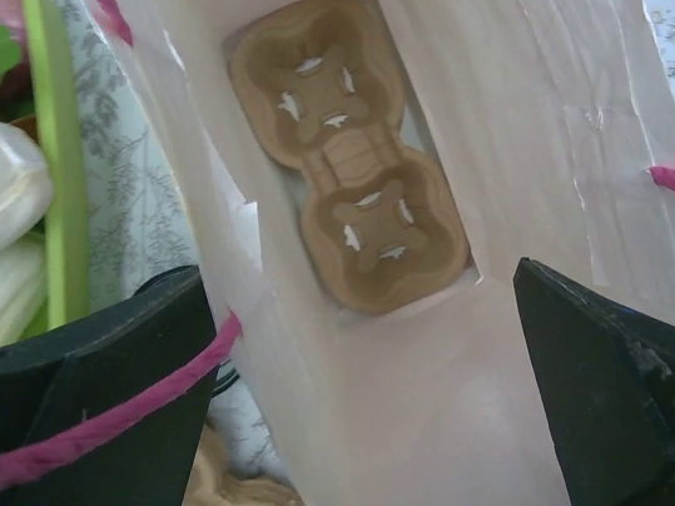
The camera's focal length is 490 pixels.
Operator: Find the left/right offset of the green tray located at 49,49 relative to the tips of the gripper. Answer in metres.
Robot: 0.196 metres left
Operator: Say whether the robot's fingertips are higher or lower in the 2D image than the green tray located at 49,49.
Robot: lower
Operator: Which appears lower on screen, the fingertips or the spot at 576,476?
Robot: the spot at 576,476
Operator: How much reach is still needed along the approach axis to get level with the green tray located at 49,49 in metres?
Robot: 0.173 metres
